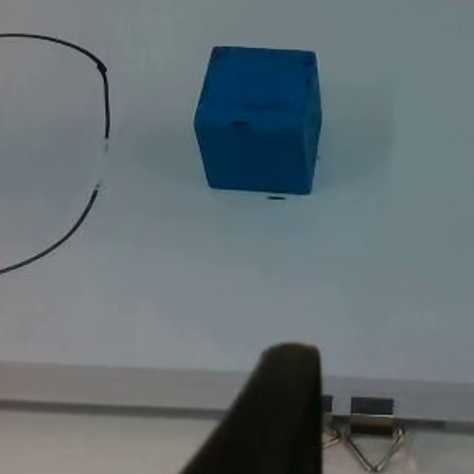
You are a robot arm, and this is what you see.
Teleop here, how wide is the blue cube so I can set the jaws, in centimeters? Return JSON.
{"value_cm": 6.0}

Compute the depth of the blue cube in camera coordinates. Report lengths in centimeters. Return JSON.
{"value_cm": 42.9}

